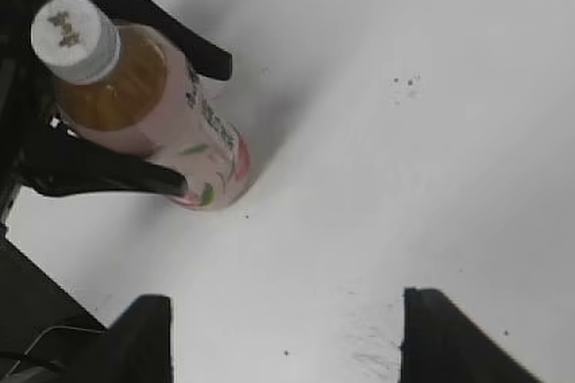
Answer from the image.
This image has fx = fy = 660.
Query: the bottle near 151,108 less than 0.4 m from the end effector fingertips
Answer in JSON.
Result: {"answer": true}
